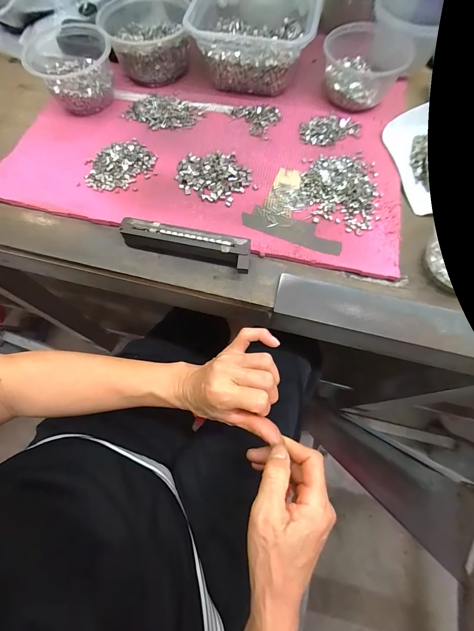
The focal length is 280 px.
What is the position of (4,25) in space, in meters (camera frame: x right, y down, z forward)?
(-0.412, -0.514, 0.500)

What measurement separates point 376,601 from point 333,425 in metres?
0.532

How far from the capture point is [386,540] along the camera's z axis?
81.1 centimetres

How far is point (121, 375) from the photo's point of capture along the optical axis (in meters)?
0.320

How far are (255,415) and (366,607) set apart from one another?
0.893m

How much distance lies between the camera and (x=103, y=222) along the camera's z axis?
0.357 m

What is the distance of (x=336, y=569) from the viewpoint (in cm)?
79.0

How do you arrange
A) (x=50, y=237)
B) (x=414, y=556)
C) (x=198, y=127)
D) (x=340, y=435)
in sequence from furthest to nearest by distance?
1. (x=414, y=556)
2. (x=340, y=435)
3. (x=198, y=127)
4. (x=50, y=237)

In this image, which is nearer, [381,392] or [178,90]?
[178,90]

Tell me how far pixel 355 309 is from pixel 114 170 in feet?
1.140

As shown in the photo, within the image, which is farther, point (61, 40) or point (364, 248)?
point (61, 40)

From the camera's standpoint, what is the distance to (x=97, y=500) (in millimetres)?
290

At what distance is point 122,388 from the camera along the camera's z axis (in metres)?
0.311

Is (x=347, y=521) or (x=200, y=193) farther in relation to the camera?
(x=347, y=521)

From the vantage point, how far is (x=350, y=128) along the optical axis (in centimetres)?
39.6

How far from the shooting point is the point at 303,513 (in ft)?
0.730

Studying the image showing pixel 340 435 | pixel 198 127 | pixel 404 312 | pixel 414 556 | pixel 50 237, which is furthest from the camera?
pixel 414 556

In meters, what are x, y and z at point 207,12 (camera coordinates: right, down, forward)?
(-0.045, -0.464, 0.432)

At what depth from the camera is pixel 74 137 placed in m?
0.401

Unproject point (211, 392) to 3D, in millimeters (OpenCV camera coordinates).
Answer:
(-24, 72, 263)

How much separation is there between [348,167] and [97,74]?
1.246ft

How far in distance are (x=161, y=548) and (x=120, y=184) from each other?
42.3 cm

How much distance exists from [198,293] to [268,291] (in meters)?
0.081
